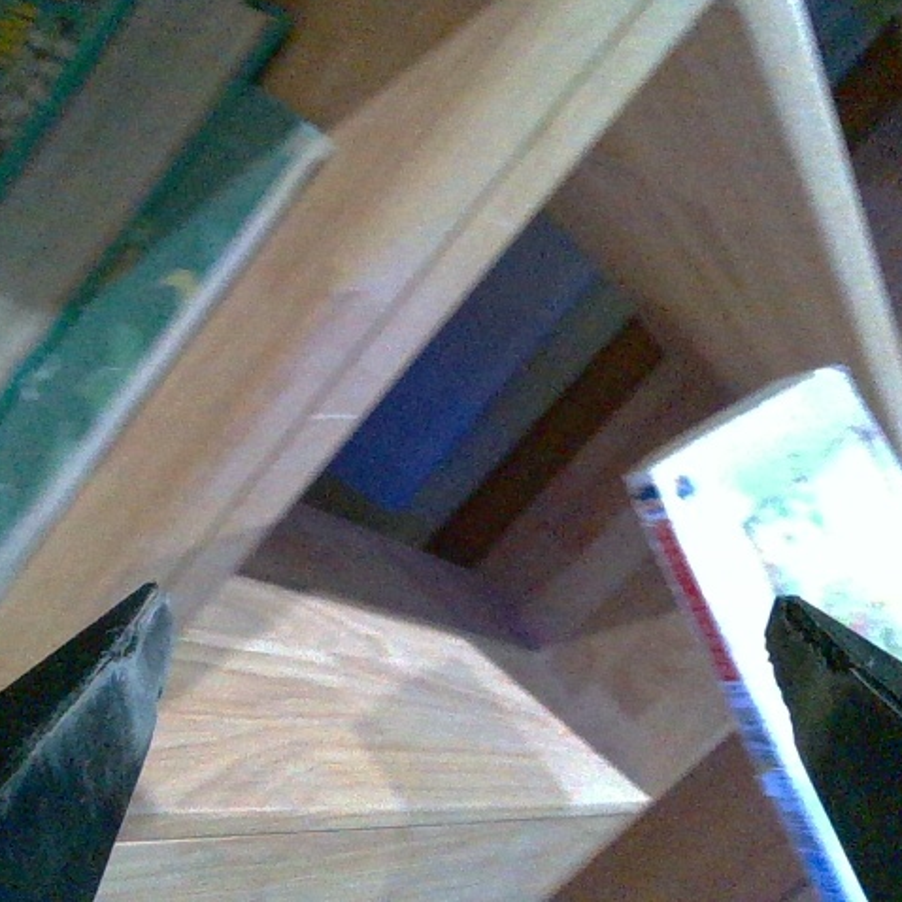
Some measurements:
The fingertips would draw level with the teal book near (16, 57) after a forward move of 23.5 centimetres.
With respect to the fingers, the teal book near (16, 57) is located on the left.
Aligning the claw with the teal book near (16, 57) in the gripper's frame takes 15.0 centimetres to the left and 6.0 centimetres up.
